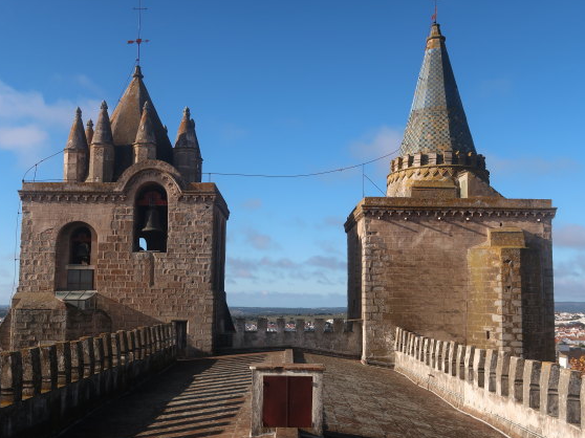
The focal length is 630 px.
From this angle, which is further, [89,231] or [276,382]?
[89,231]

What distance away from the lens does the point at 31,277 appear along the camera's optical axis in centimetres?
2202

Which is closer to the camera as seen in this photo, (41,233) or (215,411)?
(215,411)

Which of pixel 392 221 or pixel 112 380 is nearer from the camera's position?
pixel 112 380

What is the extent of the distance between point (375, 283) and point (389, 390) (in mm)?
6305

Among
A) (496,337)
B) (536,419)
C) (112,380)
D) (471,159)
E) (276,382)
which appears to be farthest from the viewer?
(471,159)

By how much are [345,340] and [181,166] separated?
8755mm

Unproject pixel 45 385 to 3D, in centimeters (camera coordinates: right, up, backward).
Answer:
(-397, -267, -1010)

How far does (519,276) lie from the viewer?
19.6 meters

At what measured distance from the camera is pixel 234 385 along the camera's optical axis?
528 inches

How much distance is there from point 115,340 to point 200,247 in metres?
8.00

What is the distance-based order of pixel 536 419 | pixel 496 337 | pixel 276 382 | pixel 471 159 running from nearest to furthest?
1. pixel 276 382
2. pixel 536 419
3. pixel 496 337
4. pixel 471 159

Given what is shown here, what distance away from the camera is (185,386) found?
47.4 ft

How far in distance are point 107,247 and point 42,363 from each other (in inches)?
478

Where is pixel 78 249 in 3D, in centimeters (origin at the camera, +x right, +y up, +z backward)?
(-775, -112, -2284)

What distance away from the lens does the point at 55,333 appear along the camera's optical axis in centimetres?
1984

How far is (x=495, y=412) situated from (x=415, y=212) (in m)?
10.2

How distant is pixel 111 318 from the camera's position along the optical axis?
2166 cm

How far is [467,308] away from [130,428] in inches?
545

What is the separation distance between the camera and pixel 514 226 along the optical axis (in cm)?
2161

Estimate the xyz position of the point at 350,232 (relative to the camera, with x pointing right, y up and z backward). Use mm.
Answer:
(2370, -536, -25863)

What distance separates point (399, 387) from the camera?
16367 millimetres

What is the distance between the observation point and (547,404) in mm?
10257
